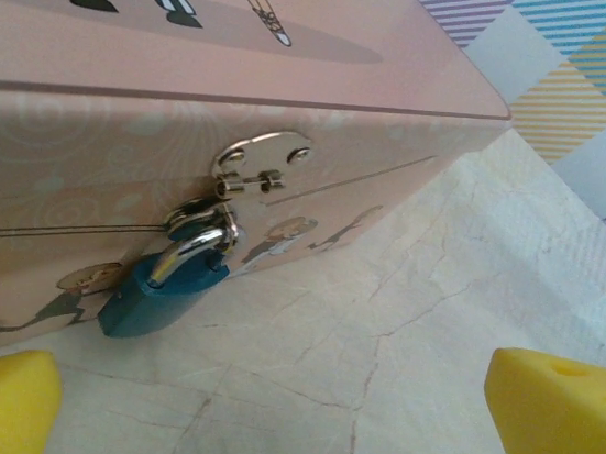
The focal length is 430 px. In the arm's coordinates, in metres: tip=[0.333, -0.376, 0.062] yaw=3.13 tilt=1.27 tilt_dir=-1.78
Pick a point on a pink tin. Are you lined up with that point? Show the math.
Pink tin: at (286, 66)
Going straight down, the gripper lands at: (192, 425)
Offset right in the picture ≈ -0.024 m, after correcting for the viewing angle (in raw pixels, the point is right of the landing spot)
Offset up in the picture ≈ 0.036 m
Picture right, in the arm's axes = (cos(yaw), sin(yaw)) = (cos(3.13), sin(3.13)) = (-1.000, 0.012)
Picture up, in the arm's axes = (-sin(yaw), cos(yaw)) = (-0.012, -1.000)
Move = offset right × picture right + offset up × picture up = -0.024 × (-1.000, 0.012) + 0.036 × (-0.012, -1.000) = (0.024, -0.036) m
Target = tip + move = (0.333, -0.376) + (0.024, -0.036) = (0.357, -0.412) m
Length of the move = √(0.024² + (-0.036)²) = 0.043 m
Lined up (within 0.02 m)? 0.043 ≥ 0.02, so no
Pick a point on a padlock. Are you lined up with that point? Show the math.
Padlock: at (165, 295)
Going straight down, the gripper lands at: (192, 425)
Offset right in the picture ≈ -0.025 m
Offset up in the picture ≈ 0.013 m
Picture right, in the arm's axes = (cos(yaw), sin(yaw)) = (cos(3.13), sin(3.13)) = (-1.000, 0.012)
Picture up, in the arm's axes = (-sin(yaw), cos(yaw)) = (-0.012, -1.000)
Move = offset right × picture right + offset up × picture up = -0.025 × (-1.000, 0.012) + 0.013 × (-0.012, -1.000) = (0.025, -0.013) m
Target = tip + move = (0.333, -0.376) + (0.025, -0.013) = (0.358, -0.389) m
Length of the move = √(0.025² + (-0.013)²) = 0.028 m
Lined up (within 0.02 m)? 0.028 ≥ 0.02, so no
